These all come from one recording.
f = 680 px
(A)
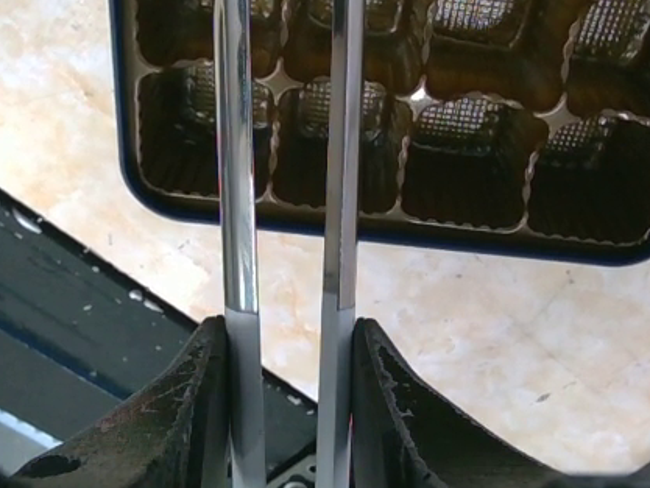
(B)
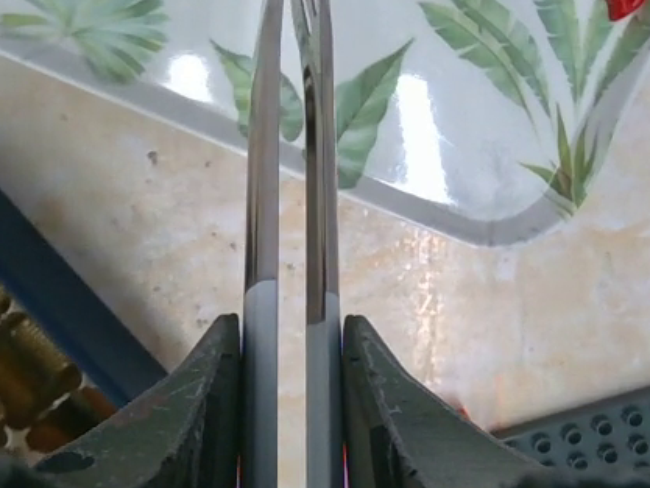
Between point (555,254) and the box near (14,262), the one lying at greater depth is point (555,254).
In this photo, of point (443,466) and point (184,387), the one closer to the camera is point (443,466).
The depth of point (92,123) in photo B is 311 mm.
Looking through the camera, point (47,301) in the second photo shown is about 280 mm away.
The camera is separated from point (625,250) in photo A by 227 mm.
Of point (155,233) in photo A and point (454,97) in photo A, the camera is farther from point (155,233) in photo A.
